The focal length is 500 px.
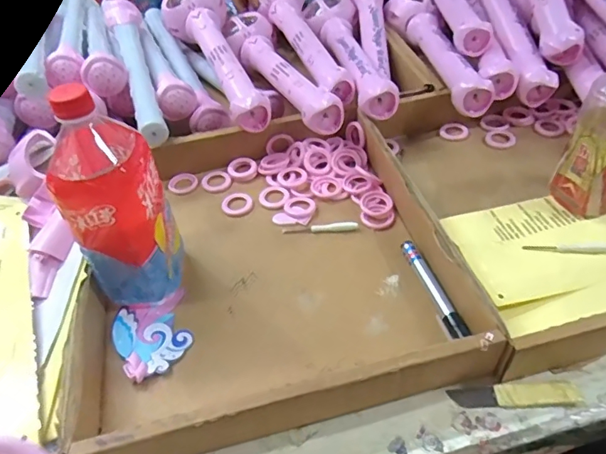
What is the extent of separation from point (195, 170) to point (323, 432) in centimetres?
37.5

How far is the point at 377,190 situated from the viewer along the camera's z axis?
0.589 metres

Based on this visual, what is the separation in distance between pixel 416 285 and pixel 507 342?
4.62 inches

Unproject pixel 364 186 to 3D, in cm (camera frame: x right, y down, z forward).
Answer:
(7.4, -4.9, 59.9)

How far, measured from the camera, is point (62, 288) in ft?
1.562

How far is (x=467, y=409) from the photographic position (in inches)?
16.30

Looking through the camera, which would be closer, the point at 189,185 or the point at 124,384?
the point at 124,384

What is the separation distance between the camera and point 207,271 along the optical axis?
20.85 inches

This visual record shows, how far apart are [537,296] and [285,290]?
24.3 centimetres

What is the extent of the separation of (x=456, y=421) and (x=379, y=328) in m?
0.104

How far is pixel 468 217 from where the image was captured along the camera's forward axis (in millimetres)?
537

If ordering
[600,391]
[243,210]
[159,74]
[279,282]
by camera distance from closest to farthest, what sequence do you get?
[600,391], [279,282], [243,210], [159,74]

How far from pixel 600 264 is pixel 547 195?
10.5 cm

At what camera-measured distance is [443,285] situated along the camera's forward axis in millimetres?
482

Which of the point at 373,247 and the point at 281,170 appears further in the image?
the point at 281,170

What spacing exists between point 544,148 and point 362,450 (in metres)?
0.450

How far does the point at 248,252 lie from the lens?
0.546m

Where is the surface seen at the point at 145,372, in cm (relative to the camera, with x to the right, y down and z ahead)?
(-14.1, 13.0, 44.3)

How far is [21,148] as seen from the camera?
56.0 centimetres

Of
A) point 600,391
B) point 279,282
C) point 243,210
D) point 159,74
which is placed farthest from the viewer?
point 159,74

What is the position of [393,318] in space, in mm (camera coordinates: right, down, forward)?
(87, 88, 476)

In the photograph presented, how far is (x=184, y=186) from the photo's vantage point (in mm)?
634

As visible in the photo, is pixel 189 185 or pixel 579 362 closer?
pixel 579 362
